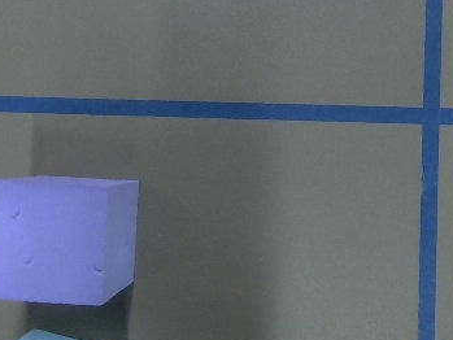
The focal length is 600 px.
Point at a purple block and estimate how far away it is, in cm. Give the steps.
Pixel: (62, 231)
Endpoints: (57, 303), (64, 178)
Size in pixels = √((64 − 57)² + (303 − 178)²) = 125 px
Physical size ≈ 6.2 cm
Distance from the camera = focal length × physical size ÷ size in pixels = 600 × 6.2 ÷ 125 = 29.8 cm
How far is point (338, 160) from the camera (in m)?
0.357
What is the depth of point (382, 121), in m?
0.357
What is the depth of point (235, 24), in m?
0.364
